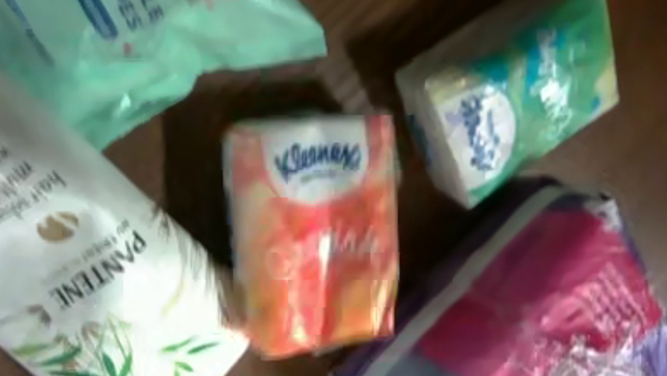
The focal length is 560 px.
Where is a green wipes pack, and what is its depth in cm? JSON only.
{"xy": [126, 19], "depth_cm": 13.2}
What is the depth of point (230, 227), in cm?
17.8
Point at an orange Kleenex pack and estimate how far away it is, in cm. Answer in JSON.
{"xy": [314, 232], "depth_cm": 17.6}
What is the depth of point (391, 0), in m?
0.188
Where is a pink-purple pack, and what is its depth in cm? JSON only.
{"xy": [520, 371], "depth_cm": 19.6}
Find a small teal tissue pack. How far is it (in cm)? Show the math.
Position in the image: (506, 91)
Endpoints: (420, 147), (609, 24)
Span in the image = sqrt((609 - 420)**2 + (147 - 24)**2) = 225 px
Actual span ~ 7.6 cm
Distance from the camera = focal length * actual span / span in the image = 560 * 7.6 / 225 = 18.9 cm
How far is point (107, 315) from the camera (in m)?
0.158
